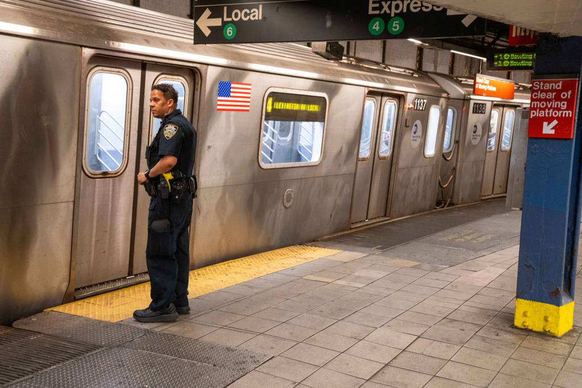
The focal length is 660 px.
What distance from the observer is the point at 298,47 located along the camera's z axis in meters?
8.38

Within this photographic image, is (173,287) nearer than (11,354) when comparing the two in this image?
No

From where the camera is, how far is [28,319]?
4988 mm

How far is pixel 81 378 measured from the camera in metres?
3.95

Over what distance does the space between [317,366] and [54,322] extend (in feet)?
6.67

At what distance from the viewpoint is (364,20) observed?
510cm

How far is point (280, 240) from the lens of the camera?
8141mm

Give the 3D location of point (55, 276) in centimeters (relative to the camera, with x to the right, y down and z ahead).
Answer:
(-184, 65, 521)

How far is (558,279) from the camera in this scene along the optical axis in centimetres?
520

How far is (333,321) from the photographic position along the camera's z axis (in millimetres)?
5316

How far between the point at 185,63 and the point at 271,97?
157 centimetres

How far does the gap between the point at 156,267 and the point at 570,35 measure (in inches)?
140

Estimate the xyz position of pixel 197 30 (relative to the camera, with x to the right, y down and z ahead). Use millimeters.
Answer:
(-834, -1460, 5926)

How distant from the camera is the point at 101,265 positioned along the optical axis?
5.72m

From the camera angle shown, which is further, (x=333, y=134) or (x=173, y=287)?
(x=333, y=134)

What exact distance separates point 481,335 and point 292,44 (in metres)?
4.57

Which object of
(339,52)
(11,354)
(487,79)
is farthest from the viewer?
(487,79)

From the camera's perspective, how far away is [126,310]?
5352mm

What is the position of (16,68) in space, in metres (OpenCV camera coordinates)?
(-1.93, -0.88, 4.66)

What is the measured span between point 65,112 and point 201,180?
186 cm

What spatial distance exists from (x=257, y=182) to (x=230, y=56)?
1.51m

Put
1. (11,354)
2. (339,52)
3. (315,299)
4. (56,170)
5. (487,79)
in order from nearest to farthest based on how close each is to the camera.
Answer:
(11,354) < (56,170) < (315,299) < (339,52) < (487,79)

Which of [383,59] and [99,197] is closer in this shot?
[99,197]
